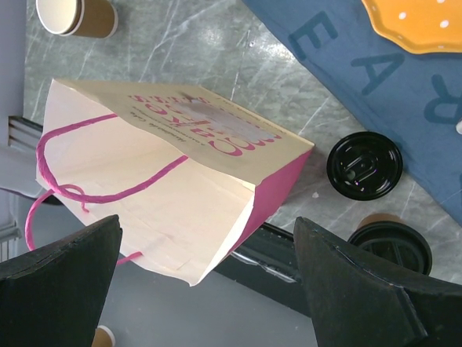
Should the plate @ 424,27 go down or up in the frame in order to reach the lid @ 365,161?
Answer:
down
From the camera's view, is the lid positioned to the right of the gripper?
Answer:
yes
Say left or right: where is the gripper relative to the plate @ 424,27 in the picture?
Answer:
left
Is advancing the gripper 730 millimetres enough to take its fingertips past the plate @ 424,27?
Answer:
yes
